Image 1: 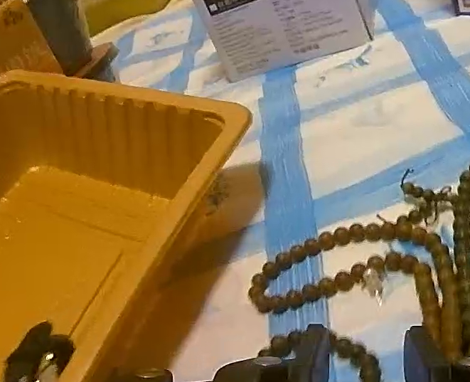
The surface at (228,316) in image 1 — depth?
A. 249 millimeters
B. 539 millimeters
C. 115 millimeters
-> A. 249 millimeters
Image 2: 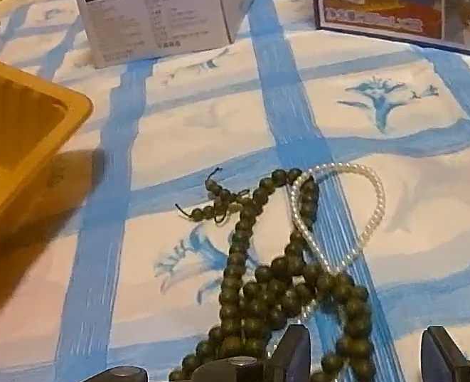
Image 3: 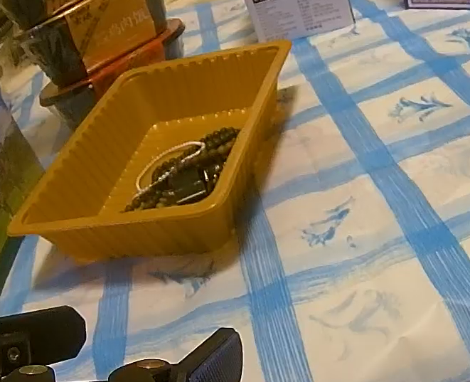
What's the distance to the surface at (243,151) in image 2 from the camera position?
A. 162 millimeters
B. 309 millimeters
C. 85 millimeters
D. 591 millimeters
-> B. 309 millimeters
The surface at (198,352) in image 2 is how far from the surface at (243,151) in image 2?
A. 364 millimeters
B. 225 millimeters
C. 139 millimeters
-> C. 139 millimeters
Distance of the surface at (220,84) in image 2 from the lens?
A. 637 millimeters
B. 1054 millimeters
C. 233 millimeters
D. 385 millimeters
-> D. 385 millimeters
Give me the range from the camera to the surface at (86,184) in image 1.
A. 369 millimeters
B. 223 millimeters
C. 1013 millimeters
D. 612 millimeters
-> A. 369 millimeters
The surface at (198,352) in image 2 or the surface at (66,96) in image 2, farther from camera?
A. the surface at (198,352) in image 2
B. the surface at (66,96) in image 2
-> B. the surface at (66,96) in image 2
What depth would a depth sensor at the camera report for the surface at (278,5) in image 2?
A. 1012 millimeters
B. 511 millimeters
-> B. 511 millimeters
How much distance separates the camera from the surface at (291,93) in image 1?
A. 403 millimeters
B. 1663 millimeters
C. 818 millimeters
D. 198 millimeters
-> A. 403 millimeters
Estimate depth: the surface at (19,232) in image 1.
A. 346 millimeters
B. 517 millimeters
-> A. 346 millimeters
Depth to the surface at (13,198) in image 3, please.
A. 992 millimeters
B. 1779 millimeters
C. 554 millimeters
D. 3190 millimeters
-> C. 554 millimeters
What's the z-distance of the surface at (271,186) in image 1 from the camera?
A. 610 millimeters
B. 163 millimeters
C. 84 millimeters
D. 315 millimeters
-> D. 315 millimeters
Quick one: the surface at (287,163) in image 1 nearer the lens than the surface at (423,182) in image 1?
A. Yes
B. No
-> B. No
